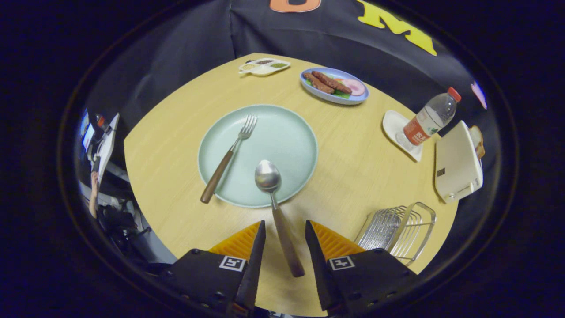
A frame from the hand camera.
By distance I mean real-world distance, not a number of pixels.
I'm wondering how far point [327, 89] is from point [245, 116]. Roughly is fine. 21 centimeters.
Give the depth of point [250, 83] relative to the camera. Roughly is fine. 35 centimeters.
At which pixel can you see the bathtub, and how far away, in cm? No bathtub in view, so I can't say.
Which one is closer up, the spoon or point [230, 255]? Point [230, 255].
